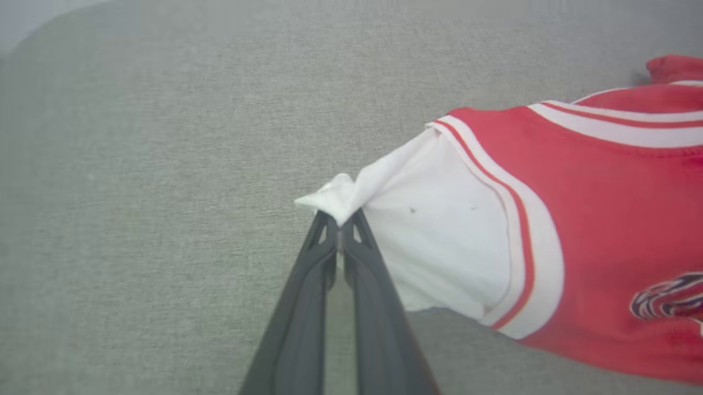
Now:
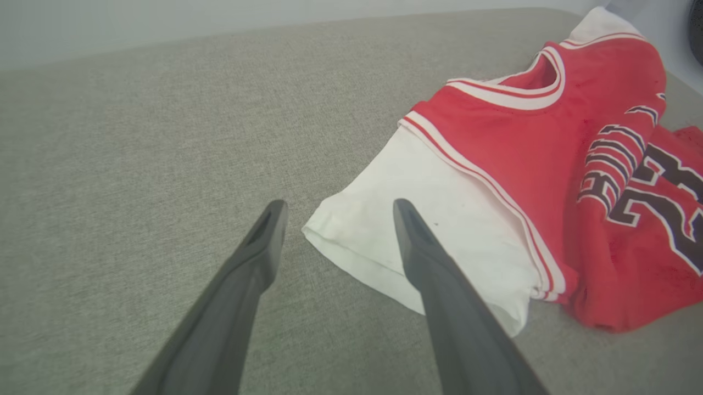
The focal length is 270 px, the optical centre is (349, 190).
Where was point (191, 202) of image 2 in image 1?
[394, 134]
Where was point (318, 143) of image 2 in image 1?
[508, 104]
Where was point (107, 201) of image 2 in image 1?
[321, 117]
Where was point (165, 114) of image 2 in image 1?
[361, 49]
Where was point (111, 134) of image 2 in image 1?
[316, 59]
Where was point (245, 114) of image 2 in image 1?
[436, 63]
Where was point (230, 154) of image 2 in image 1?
[425, 98]
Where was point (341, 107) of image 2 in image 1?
[529, 72]
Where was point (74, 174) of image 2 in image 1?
[290, 88]
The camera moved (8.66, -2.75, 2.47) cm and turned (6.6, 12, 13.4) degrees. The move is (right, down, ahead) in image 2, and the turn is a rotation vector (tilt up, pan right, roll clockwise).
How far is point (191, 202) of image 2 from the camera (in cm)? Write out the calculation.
Same point in image 1: (394, 134)
Lens distortion: small
Without the rotation = (394, 134) rotated by (-6.6, -12, -13.4) degrees = (327, 164)
Shift in x = 327 - 191 = 136 px
Pixels from centre = 327 - 349 = -22 px
Depth = (focal length * move right - pixels from centre * move ahead) / shift = (270 * 8.66 - (-22) * 2.47) / 136 = (2338.2 - (-54.34)) / 136 = 2392.54 / 136 = 17.6 cm
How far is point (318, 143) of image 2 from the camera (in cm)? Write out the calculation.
Same point in image 1: (508, 104)
Lens distortion: small
Without the rotation = (508, 104) rotated by (-6.6, -12, -13.4) degrees = (419, 119)
Shift in x = 419 - 318 = 101 px
Pixels from centre = 419 - 349 = 70 px
Depth = (focal length * move right - pixels from centre * move ahead) / shift = (270 * 8.66 - 70 * 2.47) / 101 = (2338.2 - 172.9) / 101 = 2165.3 / 101 = 21.4 cm
